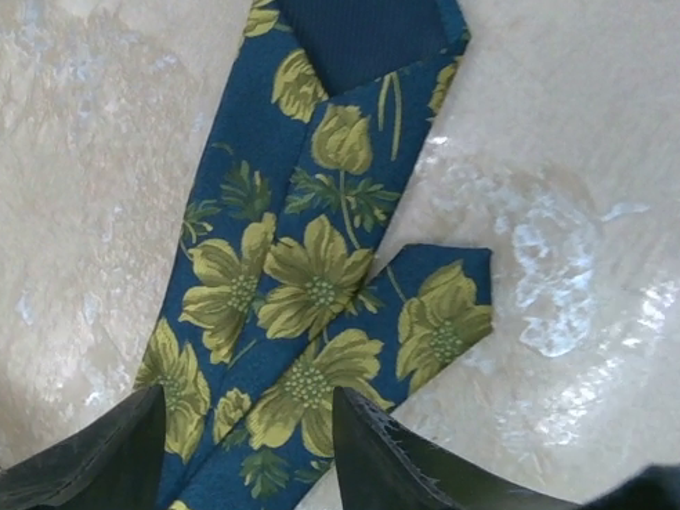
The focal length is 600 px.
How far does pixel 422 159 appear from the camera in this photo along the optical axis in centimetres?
19.5

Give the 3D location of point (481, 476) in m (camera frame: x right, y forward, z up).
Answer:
(0.020, 0.092, -0.032)

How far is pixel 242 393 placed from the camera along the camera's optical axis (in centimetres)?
20.1

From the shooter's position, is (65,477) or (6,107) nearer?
(65,477)

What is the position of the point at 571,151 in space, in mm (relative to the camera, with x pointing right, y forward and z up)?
(68, 190, 31)

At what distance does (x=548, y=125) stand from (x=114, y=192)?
14.5 cm

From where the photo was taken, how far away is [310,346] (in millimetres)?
196

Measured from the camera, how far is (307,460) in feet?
0.64

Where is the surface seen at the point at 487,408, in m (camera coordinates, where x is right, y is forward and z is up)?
(0.045, 0.197, -0.048)

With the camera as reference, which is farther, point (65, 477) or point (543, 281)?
point (543, 281)

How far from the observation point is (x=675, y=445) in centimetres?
19.2

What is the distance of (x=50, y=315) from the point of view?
212 mm

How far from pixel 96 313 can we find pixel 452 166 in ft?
0.44

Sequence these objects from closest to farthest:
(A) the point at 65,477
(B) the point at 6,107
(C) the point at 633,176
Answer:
(A) the point at 65,477 → (C) the point at 633,176 → (B) the point at 6,107

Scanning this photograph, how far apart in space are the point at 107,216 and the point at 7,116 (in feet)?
0.18

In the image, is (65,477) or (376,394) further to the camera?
(376,394)

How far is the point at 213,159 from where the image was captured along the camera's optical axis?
0.20 m

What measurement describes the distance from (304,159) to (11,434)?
0.15 m

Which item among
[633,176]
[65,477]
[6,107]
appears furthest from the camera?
[6,107]

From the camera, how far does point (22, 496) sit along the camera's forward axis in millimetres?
70

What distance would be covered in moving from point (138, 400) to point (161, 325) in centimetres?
8.0

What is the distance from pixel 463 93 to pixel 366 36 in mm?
35

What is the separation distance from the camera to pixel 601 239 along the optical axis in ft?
0.62
